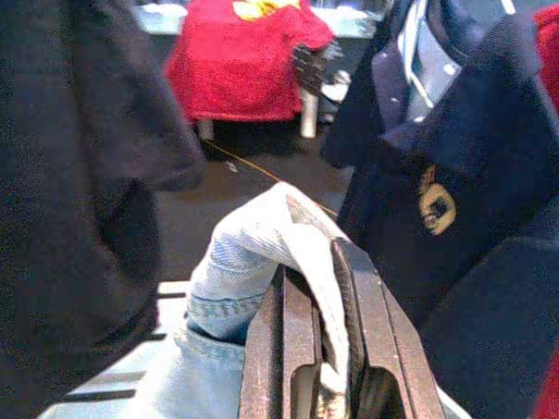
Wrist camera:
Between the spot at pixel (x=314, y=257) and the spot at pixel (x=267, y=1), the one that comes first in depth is the spot at pixel (x=314, y=257).
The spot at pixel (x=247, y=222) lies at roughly 3.5 in from the camera.
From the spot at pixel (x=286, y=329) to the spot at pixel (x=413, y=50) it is 17.0 in.
